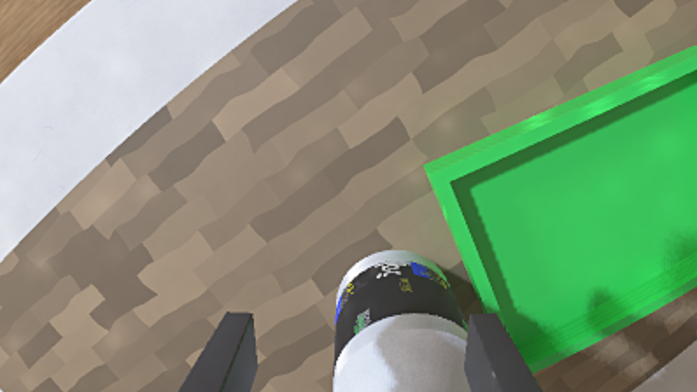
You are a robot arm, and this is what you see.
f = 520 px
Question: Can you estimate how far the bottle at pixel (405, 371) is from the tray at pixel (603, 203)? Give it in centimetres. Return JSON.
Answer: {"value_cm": 14.8}

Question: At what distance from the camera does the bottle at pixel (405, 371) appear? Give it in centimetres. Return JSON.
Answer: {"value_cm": 16.1}

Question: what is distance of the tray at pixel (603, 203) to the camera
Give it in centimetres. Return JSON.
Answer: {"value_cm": 24.3}

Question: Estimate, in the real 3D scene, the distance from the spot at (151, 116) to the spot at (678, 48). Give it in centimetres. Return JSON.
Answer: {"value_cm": 27.1}

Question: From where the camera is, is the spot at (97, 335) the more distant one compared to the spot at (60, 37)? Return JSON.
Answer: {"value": true}

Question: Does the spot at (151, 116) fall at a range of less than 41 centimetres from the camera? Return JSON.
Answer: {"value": true}

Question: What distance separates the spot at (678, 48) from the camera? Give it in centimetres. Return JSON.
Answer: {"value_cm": 22.7}

